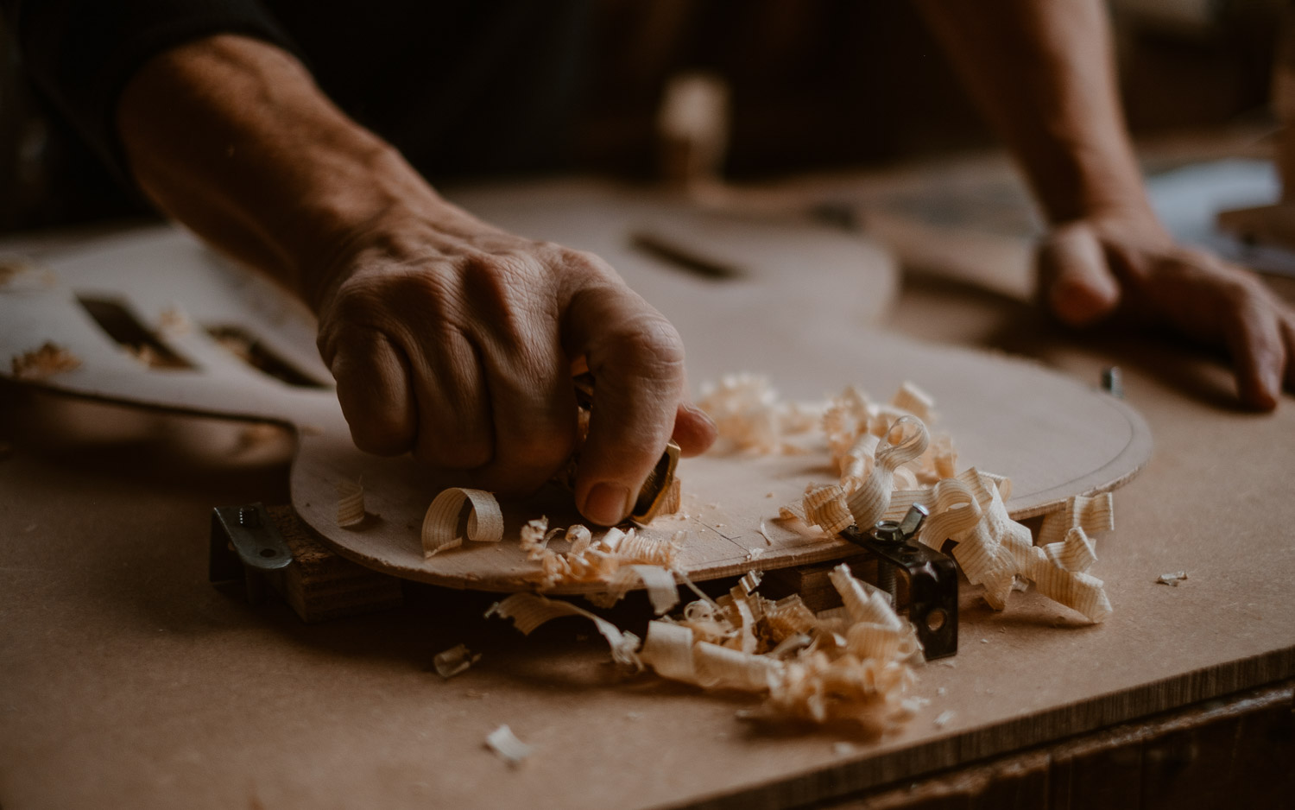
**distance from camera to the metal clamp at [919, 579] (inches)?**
~21.2 inches

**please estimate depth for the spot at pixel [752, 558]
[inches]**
~22.0 inches

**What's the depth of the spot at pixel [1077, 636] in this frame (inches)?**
~21.9 inches

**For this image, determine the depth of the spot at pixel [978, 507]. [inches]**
~22.8 inches

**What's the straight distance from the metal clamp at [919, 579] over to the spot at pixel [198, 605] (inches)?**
~11.1 inches

